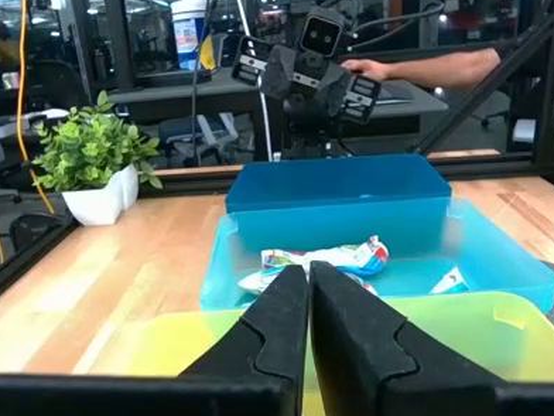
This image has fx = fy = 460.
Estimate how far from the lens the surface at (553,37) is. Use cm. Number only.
70.1

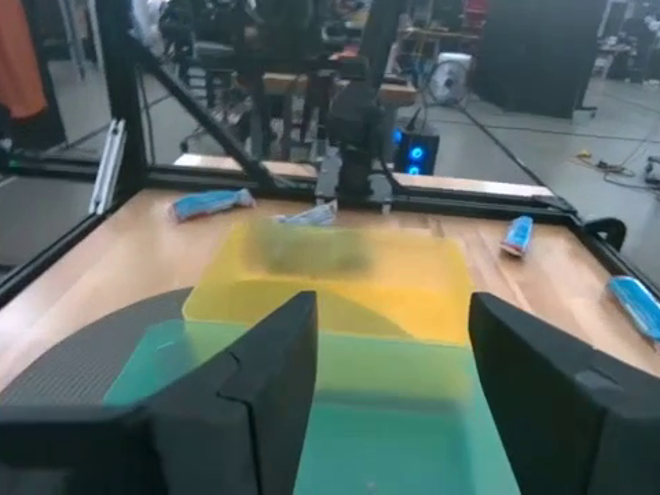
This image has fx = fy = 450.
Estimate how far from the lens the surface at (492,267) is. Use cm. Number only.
59.2

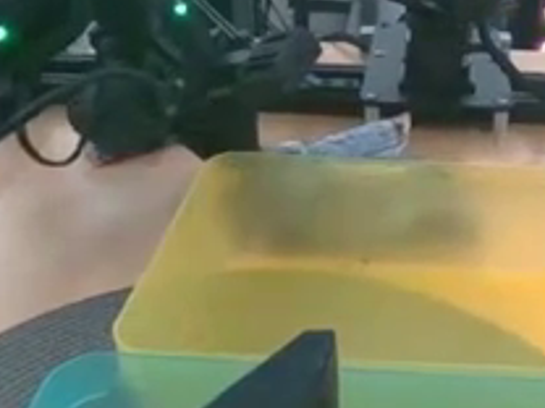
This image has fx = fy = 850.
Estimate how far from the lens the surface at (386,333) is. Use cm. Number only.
45.8

